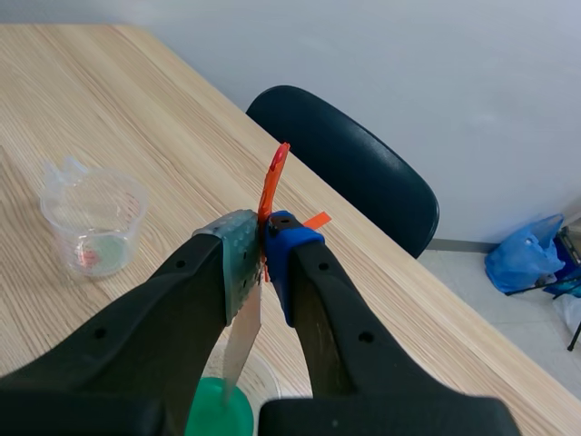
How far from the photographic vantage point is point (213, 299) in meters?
0.10

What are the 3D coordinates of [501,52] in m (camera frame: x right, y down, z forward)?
(0.611, -0.486, 1.040)

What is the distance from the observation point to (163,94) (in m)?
0.67

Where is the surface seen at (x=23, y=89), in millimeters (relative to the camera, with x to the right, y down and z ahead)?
(-425, -198, 547)

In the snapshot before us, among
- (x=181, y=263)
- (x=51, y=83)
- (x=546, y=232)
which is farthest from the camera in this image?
(x=546, y=232)

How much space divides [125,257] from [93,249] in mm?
45

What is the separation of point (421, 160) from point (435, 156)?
53 millimetres

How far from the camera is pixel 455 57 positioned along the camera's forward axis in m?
1.02

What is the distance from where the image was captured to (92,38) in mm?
713

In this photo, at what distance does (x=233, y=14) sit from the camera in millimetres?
832

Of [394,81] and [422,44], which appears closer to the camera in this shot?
[422,44]

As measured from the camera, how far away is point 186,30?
0.84 m

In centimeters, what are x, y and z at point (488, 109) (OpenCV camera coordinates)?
(65.4, -36.1, 119.1)

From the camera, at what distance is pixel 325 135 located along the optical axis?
0.68 metres

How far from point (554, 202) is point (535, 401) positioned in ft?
5.05

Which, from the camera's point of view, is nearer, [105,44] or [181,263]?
[181,263]

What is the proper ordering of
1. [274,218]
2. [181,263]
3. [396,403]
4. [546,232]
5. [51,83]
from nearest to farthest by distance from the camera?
[396,403], [181,263], [274,218], [51,83], [546,232]

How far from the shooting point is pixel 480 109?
1185mm

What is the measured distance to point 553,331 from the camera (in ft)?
5.68

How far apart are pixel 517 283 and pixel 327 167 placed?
1547 millimetres

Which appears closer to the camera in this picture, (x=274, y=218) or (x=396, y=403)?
(x=396, y=403)

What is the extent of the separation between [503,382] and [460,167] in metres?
1.06

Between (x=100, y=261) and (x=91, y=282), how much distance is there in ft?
0.13
